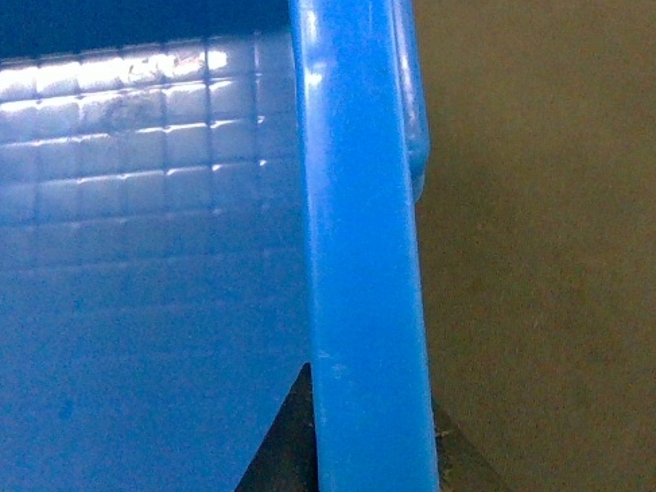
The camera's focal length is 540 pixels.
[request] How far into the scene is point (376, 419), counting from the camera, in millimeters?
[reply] Approx. 68 mm
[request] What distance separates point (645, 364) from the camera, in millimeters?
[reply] Approx. 313 mm
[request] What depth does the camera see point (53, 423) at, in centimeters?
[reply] Approx. 23.2 cm
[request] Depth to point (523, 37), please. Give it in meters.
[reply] Approx. 0.405 m
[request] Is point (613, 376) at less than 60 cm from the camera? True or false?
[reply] True
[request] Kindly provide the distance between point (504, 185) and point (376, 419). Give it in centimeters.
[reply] Approx. 31.9 cm
